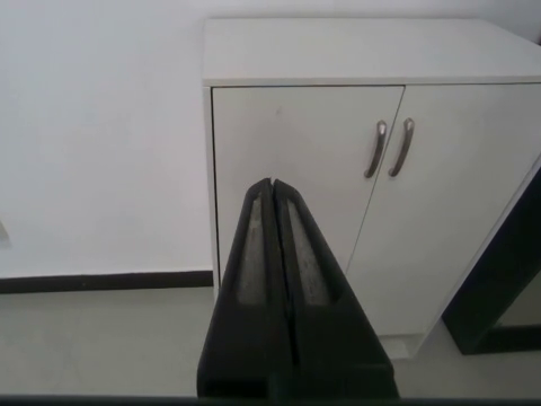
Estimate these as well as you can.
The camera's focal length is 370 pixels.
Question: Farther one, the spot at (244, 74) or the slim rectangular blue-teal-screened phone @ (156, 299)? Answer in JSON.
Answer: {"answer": null}

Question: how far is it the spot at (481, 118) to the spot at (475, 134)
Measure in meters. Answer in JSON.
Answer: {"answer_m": 0.024}

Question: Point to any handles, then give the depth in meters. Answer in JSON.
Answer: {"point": [379, 149], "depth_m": 0.517}

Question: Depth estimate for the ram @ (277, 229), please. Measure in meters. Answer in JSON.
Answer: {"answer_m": null}

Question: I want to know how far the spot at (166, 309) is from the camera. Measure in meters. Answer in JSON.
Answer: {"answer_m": 1.042}

